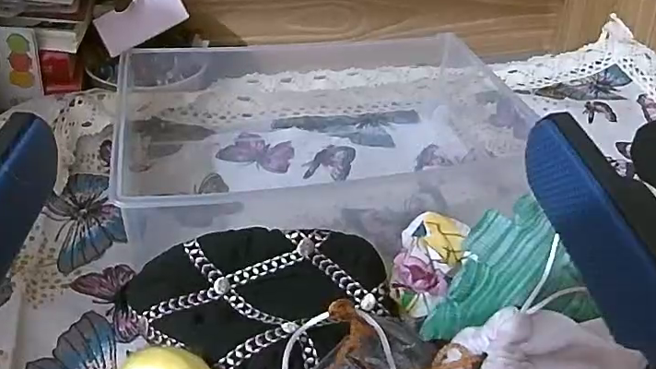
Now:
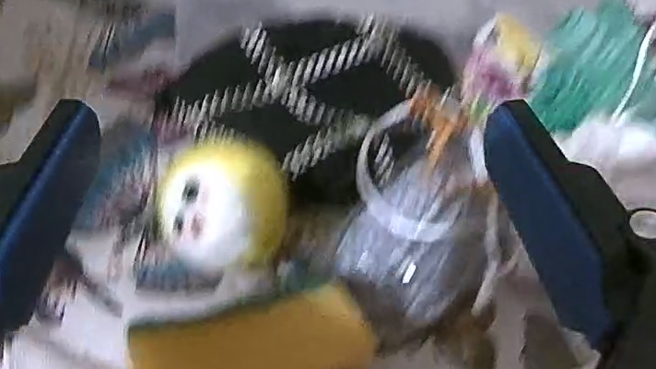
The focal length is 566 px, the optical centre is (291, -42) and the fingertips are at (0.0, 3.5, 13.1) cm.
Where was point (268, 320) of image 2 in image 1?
out of view
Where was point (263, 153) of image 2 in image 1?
[197, 358]
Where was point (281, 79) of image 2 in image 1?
[220, 288]
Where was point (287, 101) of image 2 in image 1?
[227, 304]
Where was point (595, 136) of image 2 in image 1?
[502, 331]
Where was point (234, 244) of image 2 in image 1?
out of view
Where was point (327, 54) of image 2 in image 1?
[259, 267]
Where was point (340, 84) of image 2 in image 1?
[273, 290]
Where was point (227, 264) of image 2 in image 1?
out of view
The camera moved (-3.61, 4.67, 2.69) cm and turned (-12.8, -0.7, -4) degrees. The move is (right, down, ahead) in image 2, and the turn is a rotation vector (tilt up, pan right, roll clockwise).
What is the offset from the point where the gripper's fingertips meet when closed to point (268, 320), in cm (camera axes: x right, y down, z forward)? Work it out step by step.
Match in image 1: out of view, so can't triangulate
Depth ≈ 13.0 cm
Right of the camera ≈ -0.6 cm
Down from the camera ≈ 9.8 cm
Offset = (right, down, depth) - fingertips = (-0.6, 9.8, 13.0) - (0.0, 3.5, 13.1) = (-0.6, 6.3, -0.1) cm
Between the fingers? no
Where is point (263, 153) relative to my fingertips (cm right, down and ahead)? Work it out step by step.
Match in image 1: (197, 358)
Lens distortion: too large to triangulate
Depth ≈ 19.4 cm
Right of the camera ≈ -1.0 cm
Down from the camera ≈ 7.0 cm
Offset = (right, down, depth) - fingertips = (-1.0, 7.0, 19.4) - (0.0, 3.5, 13.1) = (-1.0, 3.5, 6.3) cm
Between the fingers? no
